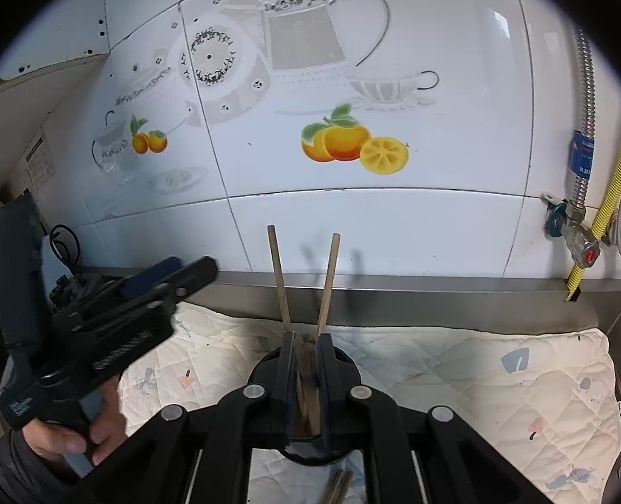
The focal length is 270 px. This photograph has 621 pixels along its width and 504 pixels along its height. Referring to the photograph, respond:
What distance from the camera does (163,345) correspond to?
1.309ft

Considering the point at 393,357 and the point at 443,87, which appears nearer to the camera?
the point at 443,87

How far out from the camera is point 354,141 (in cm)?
22.9

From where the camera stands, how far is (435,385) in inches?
10.98

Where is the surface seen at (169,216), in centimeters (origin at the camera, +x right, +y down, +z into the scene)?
(-19.7, -5.2, 33.2)

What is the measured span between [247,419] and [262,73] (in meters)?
0.260

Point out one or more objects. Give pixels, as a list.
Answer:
- black holder (261, 373)

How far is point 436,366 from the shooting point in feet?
0.955

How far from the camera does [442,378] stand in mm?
283

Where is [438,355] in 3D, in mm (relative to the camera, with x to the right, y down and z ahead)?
(165, 130, 292)

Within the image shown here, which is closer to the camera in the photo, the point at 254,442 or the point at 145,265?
the point at 254,442

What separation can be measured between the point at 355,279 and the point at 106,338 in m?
0.264

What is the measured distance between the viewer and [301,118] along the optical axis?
0.227 metres

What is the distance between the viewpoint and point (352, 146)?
0.763ft

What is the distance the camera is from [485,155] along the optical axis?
0.200 m

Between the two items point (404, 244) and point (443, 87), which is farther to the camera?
point (404, 244)

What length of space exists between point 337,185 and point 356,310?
152 mm

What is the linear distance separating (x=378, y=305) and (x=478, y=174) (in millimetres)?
185
